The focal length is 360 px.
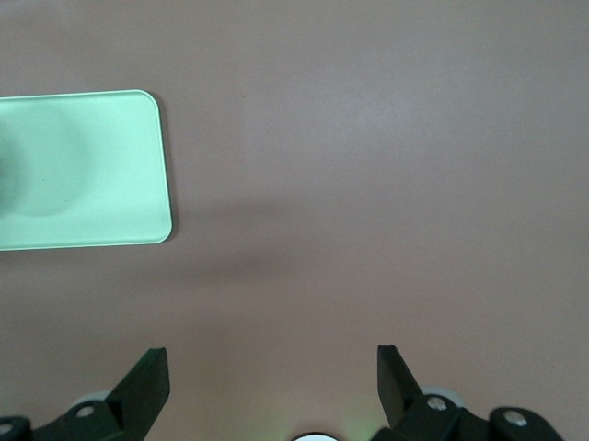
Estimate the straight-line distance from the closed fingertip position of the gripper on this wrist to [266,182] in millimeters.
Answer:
480

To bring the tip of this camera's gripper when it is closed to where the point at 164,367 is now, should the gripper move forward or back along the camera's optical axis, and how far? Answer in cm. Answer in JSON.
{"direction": "back", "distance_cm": 1.9}

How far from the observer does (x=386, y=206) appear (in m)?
0.626

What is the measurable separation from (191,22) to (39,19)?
0.254 metres

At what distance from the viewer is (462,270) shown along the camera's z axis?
2.113ft

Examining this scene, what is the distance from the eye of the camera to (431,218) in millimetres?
628

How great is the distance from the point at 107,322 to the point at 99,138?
0.351 m

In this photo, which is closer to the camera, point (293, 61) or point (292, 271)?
point (293, 61)

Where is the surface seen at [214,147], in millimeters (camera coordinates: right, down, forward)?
(-142, -129, 615)

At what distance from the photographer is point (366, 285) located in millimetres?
655

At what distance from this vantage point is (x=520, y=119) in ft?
1.938

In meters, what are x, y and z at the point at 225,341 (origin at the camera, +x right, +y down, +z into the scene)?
(-0.137, 0.231, 0.686)

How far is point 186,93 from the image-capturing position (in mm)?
599

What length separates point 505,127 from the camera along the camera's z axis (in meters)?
0.594

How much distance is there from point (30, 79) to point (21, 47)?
0.168 feet

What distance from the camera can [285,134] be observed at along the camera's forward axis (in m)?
0.608

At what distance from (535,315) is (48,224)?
0.915 m

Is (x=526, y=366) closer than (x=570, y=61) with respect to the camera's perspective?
No

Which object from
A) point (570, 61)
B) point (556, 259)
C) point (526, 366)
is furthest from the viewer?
point (526, 366)

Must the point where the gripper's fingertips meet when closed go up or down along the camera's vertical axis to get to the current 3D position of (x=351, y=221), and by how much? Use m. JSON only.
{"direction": "up", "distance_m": 0.060}

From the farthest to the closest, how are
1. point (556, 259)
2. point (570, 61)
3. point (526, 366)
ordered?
point (526, 366), point (556, 259), point (570, 61)

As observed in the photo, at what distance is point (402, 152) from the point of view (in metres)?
0.608

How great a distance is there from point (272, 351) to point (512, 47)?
674 millimetres

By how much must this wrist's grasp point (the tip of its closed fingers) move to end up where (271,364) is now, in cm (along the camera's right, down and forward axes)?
(-3.8, 21.8, 52.9)

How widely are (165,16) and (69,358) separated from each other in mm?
667

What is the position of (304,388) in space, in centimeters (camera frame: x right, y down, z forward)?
(1.5, 32.9, 70.0)
